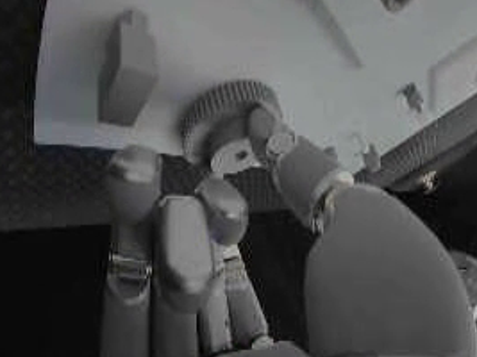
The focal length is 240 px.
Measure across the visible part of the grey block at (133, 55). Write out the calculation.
Real size ~ 3.2 cm
Edges: (120, 126), (141, 14)
Size in pixels = sqrt((141 - 120)**2 + (126 - 14)**2) = 114 px
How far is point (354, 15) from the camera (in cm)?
8.7
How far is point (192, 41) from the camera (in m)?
0.086
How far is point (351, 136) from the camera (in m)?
0.237
